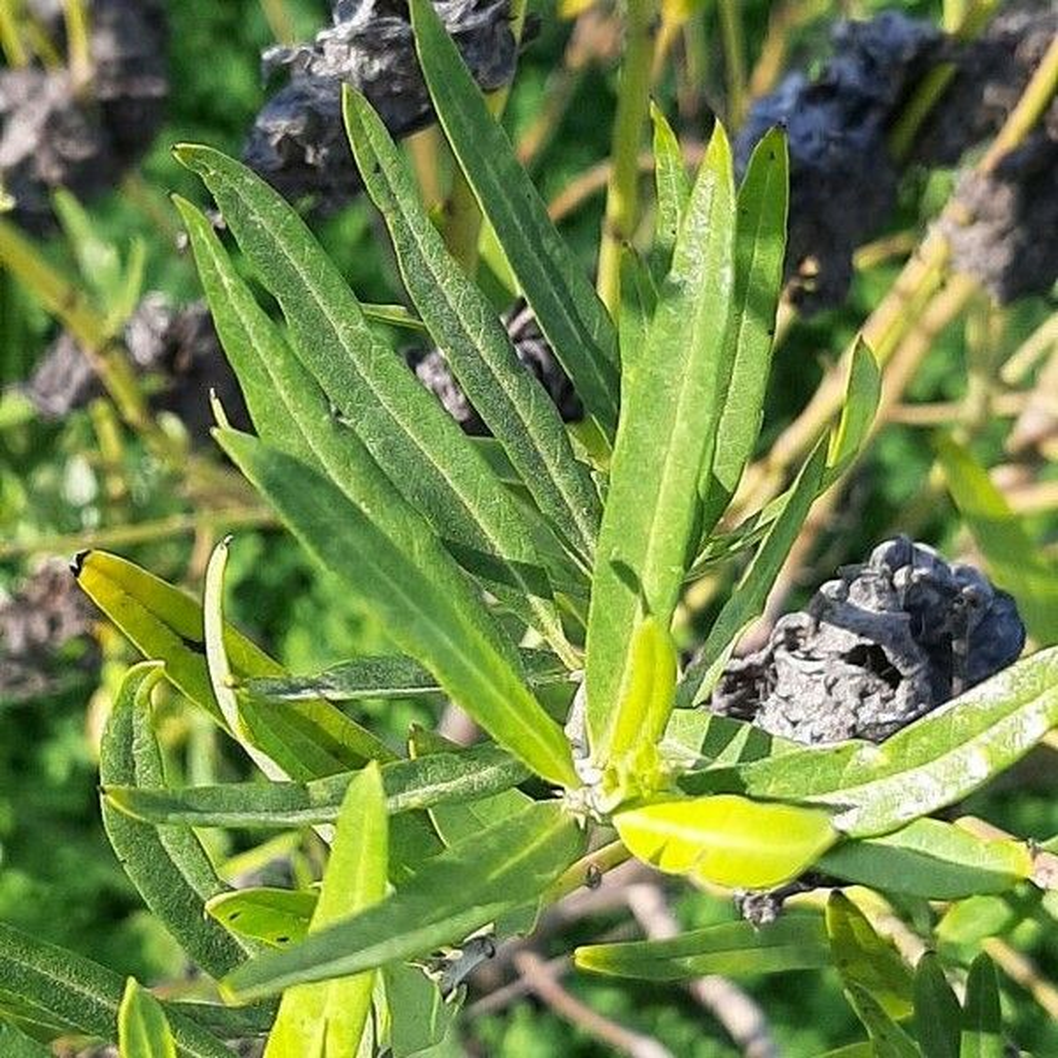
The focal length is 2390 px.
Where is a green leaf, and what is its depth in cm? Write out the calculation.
Location: (665, 443)
Opposite edges: (596, 760), (718, 126)
Apparent size = sqrt((718 - 596)^2 + (760 - 126)^2) = 646 px
Actual size: about 5.5 cm
Depth = focal length * actual size / apparent size = 2390 * 5.5 / 646 = 20.3 cm
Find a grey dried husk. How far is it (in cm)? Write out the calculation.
Location: (873, 648)
Opposite edges: (715, 711), (1007, 595)
Apparent size = sqrt((1007 - 715)^2 + (711 - 595)^2) = 314 px
Actual size: about 3.3 cm
Depth = focal length * actual size / apparent size = 2390 * 3.3 / 314 = 25.1 cm
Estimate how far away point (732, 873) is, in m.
0.186
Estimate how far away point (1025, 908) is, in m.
0.262
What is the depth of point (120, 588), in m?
0.228
